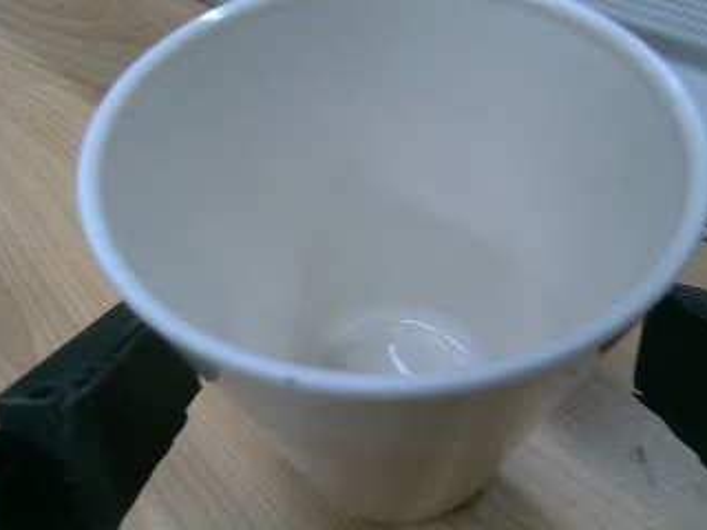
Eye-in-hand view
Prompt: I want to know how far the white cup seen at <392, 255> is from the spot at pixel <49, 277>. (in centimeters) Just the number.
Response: 13.2

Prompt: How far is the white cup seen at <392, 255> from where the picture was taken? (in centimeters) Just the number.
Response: 12.9

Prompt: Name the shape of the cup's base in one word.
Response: Round

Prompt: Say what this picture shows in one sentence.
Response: A white cup, seen from above at an angle, stands on a wood-grain surface between two dark gripper fingers.

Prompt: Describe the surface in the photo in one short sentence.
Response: It is a light brown surface with a wood grain pattern.

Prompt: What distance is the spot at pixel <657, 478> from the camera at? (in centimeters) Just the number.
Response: 12.3

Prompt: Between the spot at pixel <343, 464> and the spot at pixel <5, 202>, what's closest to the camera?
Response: spot at pixel <343, 464>

